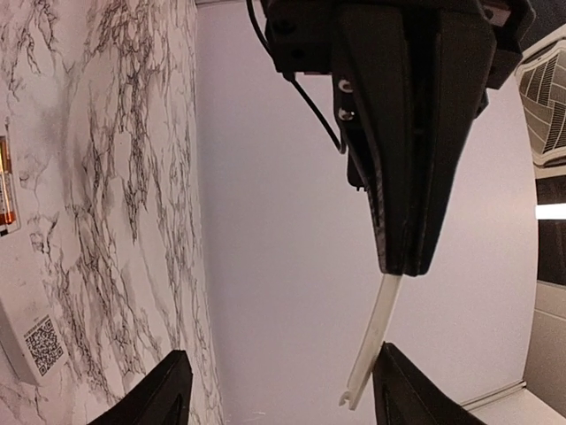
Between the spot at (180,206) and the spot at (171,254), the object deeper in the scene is the spot at (180,206).
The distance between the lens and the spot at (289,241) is 67.7 cm.
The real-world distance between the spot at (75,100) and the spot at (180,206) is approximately 31.2 cm.
